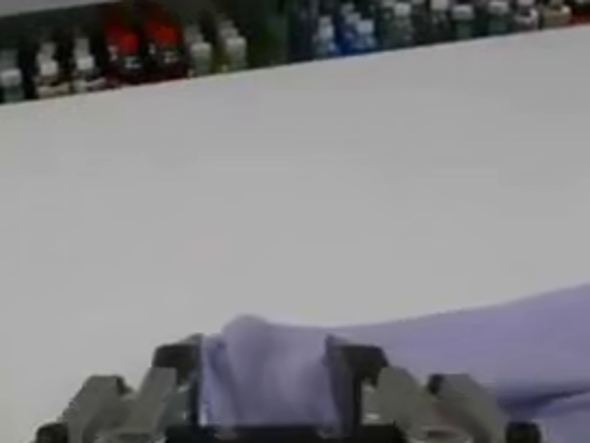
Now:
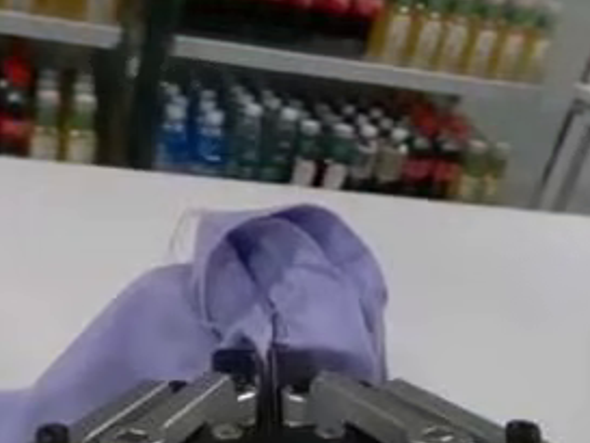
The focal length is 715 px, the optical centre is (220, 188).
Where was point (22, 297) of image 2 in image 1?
[384, 174]
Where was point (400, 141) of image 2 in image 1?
[561, 2]
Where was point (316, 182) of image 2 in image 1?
hidden
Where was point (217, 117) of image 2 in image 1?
[366, 27]
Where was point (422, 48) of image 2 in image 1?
out of view
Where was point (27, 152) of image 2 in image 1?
hidden
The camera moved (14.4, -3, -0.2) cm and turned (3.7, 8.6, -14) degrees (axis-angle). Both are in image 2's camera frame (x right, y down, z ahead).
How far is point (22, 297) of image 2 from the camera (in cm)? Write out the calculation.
Same point in image 1: (384, 174)
Lens distortion: small
With the camera's turn undone = (384, 174) rotated by (-3.7, -8.6, 14) degrees = (268, 246)
Parallax in x = 268 - 22 = 246 px
Pixels from centre = 268 - 220 = 48 px
Depth = (focal length · move right - pixels from centre · move ahead) / parallax = (715 · 14.4 - 48 · (-0.2)) / 246 = (10296 - (-9.6)) / 246 = 10305.6 / 246 = 41.9 cm
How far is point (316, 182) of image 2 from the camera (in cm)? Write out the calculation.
Same point in image 1: hidden, so can't triangulate
Depth by eye ≈ 159.9 cm
